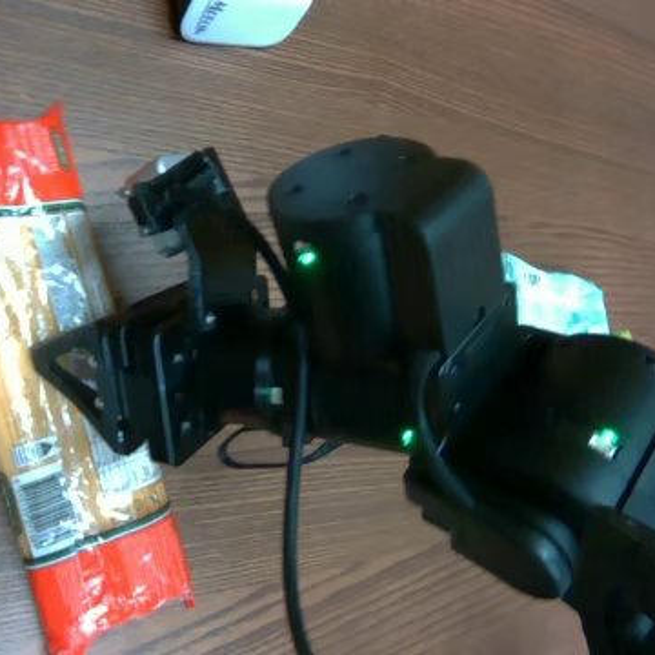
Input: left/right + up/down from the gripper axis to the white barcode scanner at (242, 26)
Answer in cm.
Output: left 0.8, up 8.1
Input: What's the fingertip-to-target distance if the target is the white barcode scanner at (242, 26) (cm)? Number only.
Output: 39.2
